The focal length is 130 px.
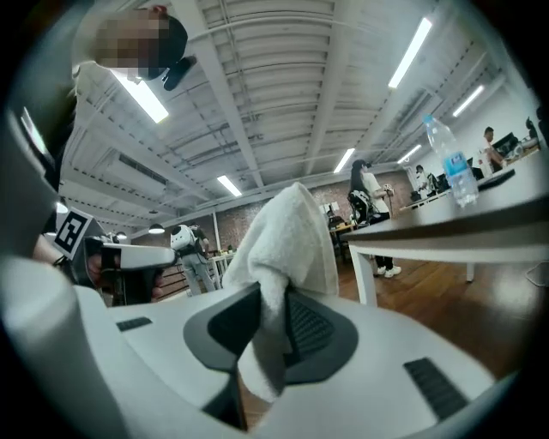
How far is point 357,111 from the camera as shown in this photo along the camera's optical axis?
218.4cm

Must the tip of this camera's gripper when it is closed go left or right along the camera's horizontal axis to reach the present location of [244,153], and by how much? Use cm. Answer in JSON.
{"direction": "left", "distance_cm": 61.1}

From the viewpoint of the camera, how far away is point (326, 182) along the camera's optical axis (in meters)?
4.659

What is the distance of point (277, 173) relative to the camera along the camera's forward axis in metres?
4.417

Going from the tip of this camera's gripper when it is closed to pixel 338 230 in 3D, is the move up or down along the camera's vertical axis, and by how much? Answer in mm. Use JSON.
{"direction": "down", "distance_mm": 201}

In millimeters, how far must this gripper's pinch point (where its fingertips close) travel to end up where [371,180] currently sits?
1784

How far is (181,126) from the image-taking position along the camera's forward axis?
1726 mm

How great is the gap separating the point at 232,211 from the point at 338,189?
13.691ft

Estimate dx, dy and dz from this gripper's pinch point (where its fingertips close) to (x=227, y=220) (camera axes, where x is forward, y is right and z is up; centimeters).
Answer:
(455.0, -170.1, -8.8)

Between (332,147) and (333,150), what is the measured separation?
0.167 m

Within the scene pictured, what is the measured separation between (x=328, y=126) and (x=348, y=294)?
11.288ft

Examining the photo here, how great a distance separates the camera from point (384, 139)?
10.180 ft

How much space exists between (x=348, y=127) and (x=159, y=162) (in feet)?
15.173

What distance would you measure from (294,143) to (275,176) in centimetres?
164.1

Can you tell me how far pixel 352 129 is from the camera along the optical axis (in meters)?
2.798

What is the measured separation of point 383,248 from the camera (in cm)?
28.1

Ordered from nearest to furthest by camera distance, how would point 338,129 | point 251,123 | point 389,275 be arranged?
1. point 389,275
2. point 251,123
3. point 338,129

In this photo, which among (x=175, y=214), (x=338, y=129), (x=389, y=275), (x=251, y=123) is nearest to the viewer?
(x=389, y=275)

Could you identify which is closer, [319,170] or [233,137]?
[233,137]

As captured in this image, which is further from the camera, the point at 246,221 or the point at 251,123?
the point at 246,221

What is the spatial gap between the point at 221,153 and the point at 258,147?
893 millimetres

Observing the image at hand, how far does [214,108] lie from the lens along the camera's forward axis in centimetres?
164.3

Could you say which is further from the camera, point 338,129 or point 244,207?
point 244,207

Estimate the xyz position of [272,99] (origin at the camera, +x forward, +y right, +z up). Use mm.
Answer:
(1769, -21, 2015)

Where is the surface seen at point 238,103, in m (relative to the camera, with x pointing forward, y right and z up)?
(1.690, -0.588, 1.886)

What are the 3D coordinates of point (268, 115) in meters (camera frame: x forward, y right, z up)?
(2.075, -0.104, 1.928)

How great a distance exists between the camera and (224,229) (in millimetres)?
4609
